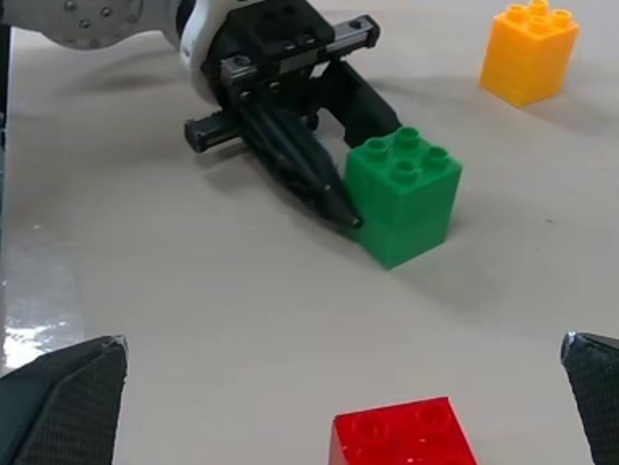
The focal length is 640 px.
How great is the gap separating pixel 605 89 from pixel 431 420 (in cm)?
27.1

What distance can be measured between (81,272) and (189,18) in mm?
120

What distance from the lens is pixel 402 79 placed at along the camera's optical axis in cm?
35.9

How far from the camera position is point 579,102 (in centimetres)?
34.6

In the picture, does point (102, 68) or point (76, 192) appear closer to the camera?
point (76, 192)

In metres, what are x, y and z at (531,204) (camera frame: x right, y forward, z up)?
(0.095, 0.279, 0.012)

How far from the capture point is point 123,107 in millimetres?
331

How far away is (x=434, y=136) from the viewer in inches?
12.51

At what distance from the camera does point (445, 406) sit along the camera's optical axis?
15.5 cm

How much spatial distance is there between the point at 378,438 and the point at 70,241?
0.531 feet

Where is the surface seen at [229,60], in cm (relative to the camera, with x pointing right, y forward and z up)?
(-3.3, 26.9, 7.1)

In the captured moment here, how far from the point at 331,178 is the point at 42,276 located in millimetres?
117

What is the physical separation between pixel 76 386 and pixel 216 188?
208 millimetres

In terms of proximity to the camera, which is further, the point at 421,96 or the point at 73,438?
the point at 421,96

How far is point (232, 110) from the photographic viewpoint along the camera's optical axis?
11.04 inches

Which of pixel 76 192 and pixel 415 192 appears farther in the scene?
pixel 76 192

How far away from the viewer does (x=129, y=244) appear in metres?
0.253

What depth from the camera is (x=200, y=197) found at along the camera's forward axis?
10.90 inches

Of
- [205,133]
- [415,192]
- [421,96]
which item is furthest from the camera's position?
[421,96]

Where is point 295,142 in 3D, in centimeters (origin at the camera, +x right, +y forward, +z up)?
(-0.6, 26.0, 3.6)

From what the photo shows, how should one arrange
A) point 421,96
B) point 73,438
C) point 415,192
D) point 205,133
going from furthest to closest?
point 421,96, point 205,133, point 415,192, point 73,438

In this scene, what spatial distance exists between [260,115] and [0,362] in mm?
138

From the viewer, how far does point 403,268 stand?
9.69 inches
